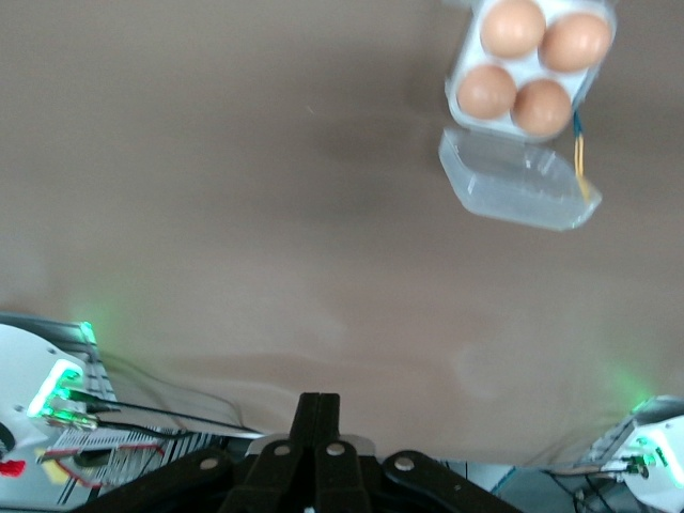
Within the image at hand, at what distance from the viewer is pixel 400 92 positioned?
353 mm

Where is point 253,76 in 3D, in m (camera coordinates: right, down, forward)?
(-0.077, -0.155, 0.347)

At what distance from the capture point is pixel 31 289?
0.504m

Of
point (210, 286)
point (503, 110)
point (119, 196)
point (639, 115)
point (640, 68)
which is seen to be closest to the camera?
point (503, 110)

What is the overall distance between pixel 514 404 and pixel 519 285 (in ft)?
0.848

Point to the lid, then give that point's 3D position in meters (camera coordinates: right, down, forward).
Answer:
[518,187], at (0.115, -0.049, 0.273)

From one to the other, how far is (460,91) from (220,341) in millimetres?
427

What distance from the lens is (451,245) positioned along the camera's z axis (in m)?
0.455

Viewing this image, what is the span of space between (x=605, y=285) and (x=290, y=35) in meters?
0.440

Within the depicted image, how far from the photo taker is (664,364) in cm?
58.0

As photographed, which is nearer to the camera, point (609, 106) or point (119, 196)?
point (609, 106)

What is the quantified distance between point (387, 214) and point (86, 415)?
586 millimetres

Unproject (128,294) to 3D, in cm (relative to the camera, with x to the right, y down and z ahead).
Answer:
(-26.6, 4.1, 50.7)

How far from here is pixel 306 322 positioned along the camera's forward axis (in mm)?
535

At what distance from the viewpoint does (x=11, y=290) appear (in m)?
0.506

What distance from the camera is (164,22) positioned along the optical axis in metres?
0.322

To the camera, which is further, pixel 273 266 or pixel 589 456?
pixel 589 456

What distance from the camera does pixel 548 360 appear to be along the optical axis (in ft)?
1.893
